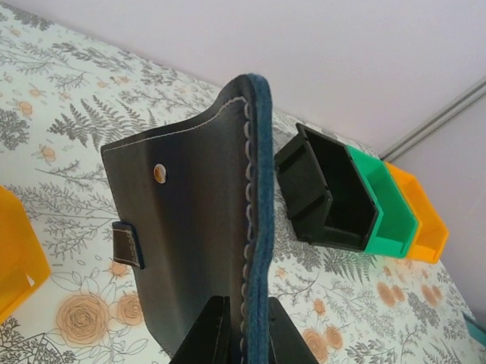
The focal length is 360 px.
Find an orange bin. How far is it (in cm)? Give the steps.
Pixel: (433, 232)
Edges: (411, 174), (431, 262)
Apparent size = sqrt((431 - 411)^2 + (262 - 174)^2) = 90 px
True size: about 18.4 cm
Distance from the camera = focal length * true size / apparent size = 360 * 18.4 / 90 = 73.6 cm
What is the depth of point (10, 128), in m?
0.336
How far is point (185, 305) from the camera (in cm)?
13.0
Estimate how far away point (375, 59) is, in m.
0.682
